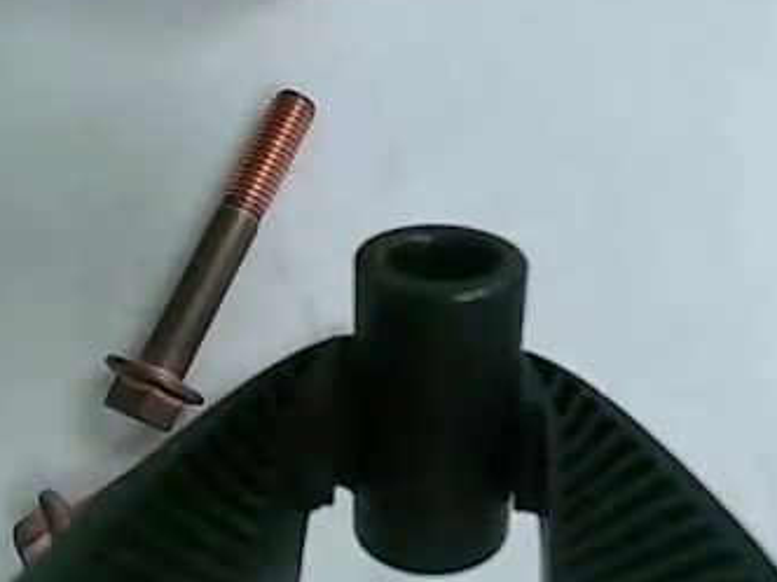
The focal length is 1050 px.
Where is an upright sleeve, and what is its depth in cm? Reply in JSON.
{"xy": [443, 291], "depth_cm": 11.9}
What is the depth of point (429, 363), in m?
0.121
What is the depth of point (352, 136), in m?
0.232
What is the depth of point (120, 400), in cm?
20.3
